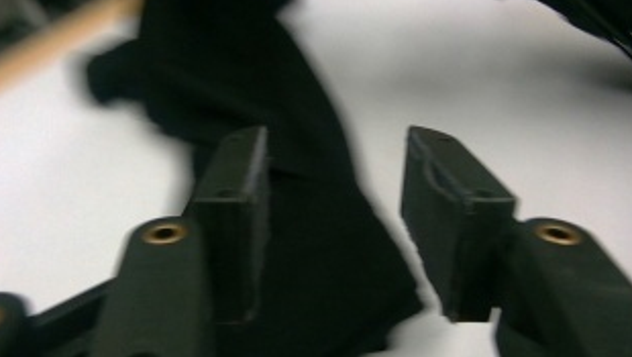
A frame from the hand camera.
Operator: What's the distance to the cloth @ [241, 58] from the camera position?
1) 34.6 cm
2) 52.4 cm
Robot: 1) 34.6 cm
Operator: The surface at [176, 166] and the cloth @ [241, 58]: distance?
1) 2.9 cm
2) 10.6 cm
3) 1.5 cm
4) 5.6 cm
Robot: 2) 10.6 cm
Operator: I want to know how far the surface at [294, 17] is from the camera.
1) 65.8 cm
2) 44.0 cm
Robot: 2) 44.0 cm
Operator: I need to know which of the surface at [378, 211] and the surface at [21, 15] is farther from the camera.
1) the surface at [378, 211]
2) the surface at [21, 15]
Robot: 2) the surface at [21, 15]
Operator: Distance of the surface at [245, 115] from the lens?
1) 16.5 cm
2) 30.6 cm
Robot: 2) 30.6 cm
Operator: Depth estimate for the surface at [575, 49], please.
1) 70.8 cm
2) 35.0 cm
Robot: 2) 35.0 cm
